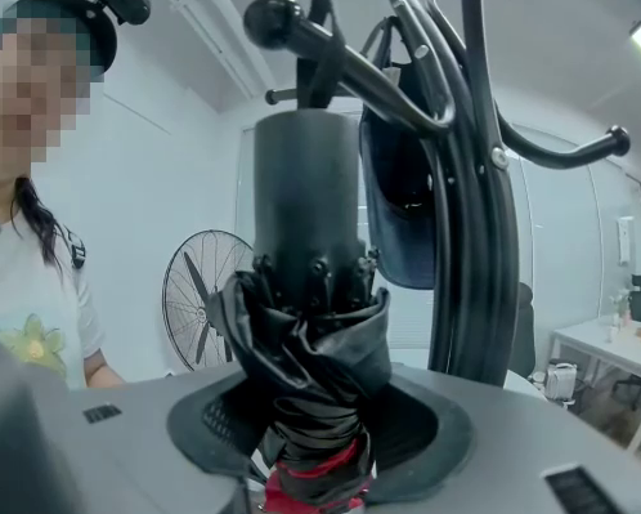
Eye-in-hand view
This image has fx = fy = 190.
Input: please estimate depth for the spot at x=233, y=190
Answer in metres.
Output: 1.383 m
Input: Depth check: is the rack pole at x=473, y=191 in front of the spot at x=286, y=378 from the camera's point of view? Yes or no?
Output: No
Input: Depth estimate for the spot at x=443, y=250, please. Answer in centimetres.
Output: 10.9 cm
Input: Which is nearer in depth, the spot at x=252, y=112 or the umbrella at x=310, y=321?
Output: The umbrella at x=310, y=321
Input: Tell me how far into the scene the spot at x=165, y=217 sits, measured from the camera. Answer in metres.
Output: 1.022 m
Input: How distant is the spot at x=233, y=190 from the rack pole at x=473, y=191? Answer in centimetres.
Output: 157.1 cm
